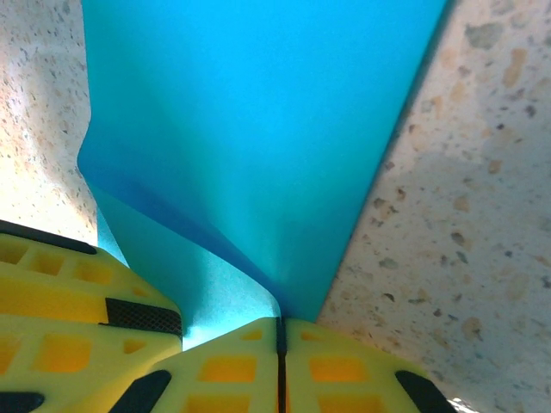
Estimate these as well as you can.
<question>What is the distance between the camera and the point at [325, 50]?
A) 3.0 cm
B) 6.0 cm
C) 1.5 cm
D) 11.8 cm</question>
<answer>B</answer>
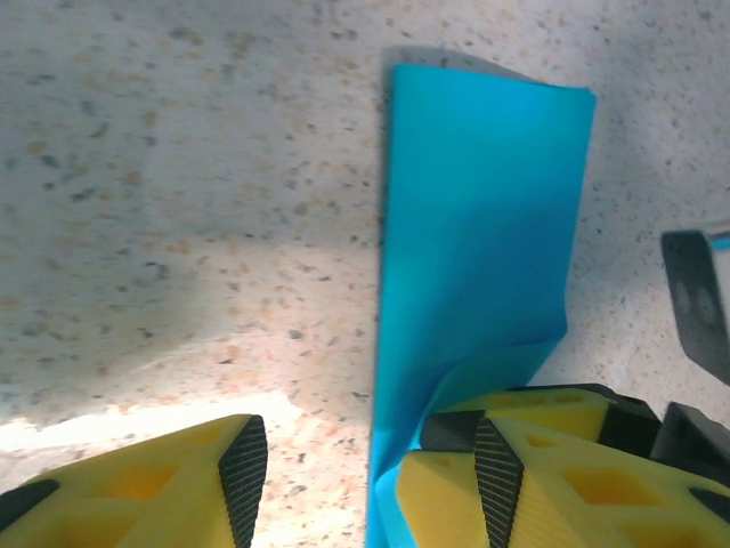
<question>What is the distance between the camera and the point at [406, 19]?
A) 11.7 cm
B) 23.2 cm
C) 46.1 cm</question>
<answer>A</answer>
